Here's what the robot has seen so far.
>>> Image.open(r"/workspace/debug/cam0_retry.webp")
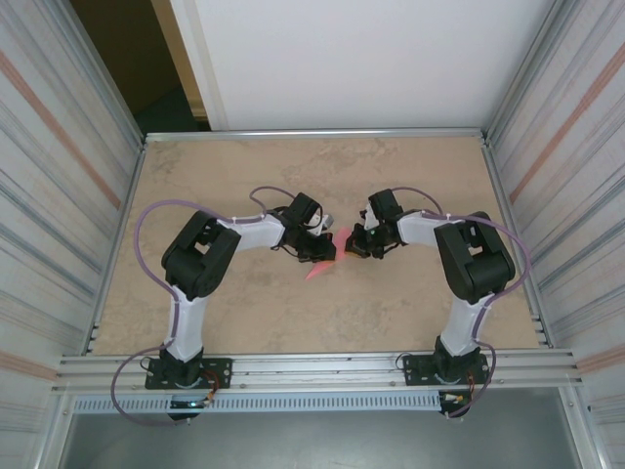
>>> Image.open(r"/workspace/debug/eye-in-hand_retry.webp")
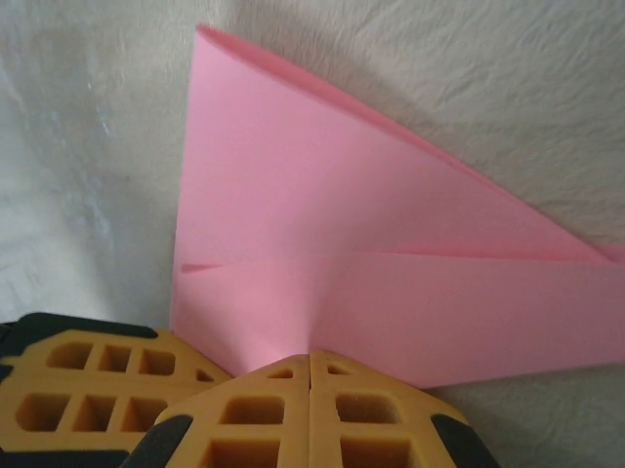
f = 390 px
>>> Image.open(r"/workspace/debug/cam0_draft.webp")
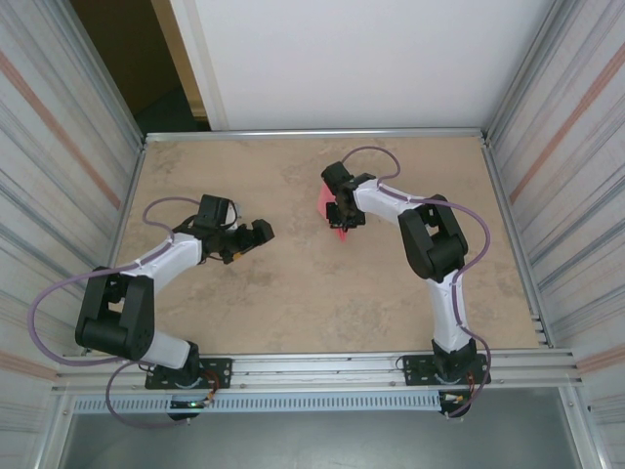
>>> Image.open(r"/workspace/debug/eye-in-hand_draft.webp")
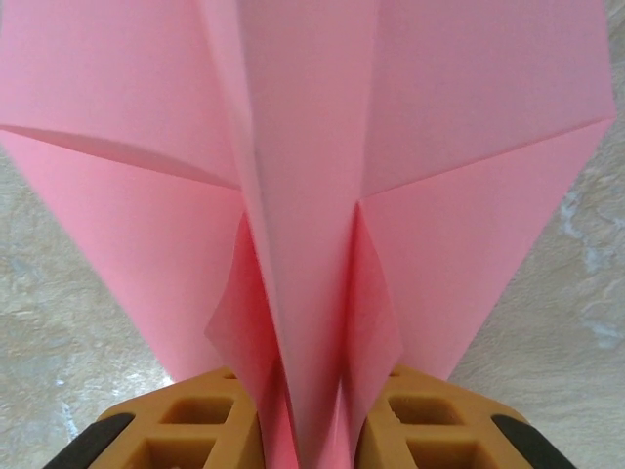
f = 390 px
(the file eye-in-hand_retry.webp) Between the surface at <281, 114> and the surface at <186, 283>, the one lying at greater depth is the surface at <186, 283>.
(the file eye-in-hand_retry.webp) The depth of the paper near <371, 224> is 69 mm.
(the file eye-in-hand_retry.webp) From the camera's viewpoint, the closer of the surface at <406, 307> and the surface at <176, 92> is the surface at <406, 307>.
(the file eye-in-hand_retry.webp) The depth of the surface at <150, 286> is 140 mm.
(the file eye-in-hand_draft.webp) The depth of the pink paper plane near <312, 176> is 74 mm.
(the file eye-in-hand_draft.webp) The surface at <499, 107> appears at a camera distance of 77 mm.
